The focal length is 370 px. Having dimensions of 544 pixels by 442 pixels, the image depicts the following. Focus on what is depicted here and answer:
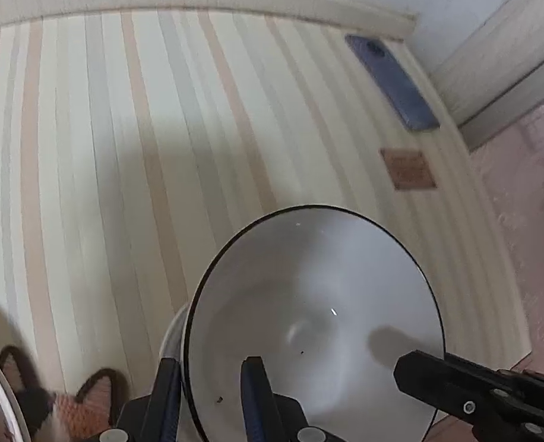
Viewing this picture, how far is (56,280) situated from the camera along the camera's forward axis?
207mm

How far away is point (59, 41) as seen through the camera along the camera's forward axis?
0.280 m

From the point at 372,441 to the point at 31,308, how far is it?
213 mm

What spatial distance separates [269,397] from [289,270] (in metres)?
0.084

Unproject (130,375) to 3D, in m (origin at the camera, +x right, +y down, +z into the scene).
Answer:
(-0.088, 0.097, 0.203)

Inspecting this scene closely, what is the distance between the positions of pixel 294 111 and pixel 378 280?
0.228 meters

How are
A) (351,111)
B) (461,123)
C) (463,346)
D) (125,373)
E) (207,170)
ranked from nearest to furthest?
(125,373), (207,170), (463,346), (351,111), (461,123)

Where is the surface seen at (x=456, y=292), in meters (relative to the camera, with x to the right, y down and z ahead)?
(0.197, 0.067, 0.345)

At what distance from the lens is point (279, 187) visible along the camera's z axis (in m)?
0.302

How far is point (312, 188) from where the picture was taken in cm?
31.5

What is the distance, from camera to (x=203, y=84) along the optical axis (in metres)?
0.317

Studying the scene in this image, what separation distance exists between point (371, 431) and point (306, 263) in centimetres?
8.2

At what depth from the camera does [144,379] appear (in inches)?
8.11

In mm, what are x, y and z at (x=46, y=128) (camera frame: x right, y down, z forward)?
(-173, -80, 243)

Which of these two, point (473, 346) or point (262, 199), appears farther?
point (473, 346)

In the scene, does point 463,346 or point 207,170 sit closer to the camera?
point 207,170

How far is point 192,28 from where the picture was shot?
0.343 metres

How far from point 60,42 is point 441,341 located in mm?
380

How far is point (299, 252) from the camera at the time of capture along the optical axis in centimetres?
16.2

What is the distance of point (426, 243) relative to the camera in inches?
13.76

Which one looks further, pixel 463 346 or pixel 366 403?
pixel 463 346

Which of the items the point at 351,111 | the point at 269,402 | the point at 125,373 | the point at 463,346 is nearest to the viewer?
the point at 269,402

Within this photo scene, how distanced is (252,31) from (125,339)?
13.54 inches
